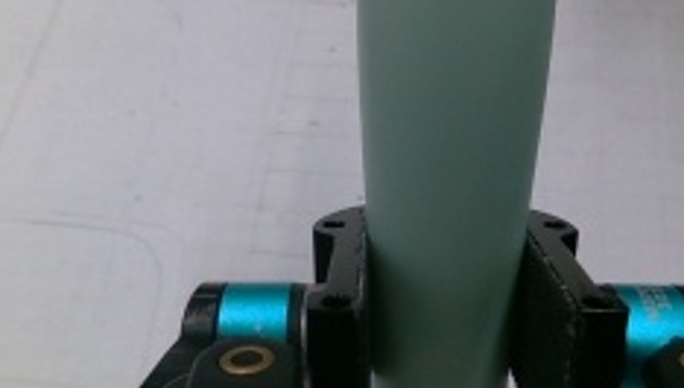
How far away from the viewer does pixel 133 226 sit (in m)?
0.280

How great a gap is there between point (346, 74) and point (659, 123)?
14.3 centimetres

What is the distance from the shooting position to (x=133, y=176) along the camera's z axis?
0.292m

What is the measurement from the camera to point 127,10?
1.120 ft

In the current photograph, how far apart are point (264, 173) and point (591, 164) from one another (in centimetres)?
14.2

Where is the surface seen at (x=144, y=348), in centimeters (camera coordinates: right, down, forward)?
(-7.8, 6.2, 25.3)

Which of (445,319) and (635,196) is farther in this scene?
(635,196)

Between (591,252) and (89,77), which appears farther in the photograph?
(89,77)

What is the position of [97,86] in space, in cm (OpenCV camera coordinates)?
(-11.9, -5.2, 32.0)

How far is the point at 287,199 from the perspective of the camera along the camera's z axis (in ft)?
0.909

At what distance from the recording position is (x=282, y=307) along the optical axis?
0.086 m

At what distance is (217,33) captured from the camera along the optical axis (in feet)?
1.071

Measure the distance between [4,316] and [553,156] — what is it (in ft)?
0.790

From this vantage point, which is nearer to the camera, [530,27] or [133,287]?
[530,27]

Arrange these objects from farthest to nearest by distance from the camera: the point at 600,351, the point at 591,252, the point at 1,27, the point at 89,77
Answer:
the point at 1,27 > the point at 89,77 > the point at 591,252 > the point at 600,351

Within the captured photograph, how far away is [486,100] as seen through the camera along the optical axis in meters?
0.081

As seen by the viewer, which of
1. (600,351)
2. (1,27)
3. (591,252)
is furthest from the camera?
(1,27)

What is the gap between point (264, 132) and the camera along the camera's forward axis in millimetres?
295

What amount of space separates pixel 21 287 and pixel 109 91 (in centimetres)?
10.2

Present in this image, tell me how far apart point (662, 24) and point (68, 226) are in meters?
0.288

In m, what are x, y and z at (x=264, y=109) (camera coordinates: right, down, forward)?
(-0.036, -0.039, 0.301)

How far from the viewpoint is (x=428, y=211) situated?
85mm

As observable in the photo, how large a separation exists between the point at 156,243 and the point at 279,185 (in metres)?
0.058
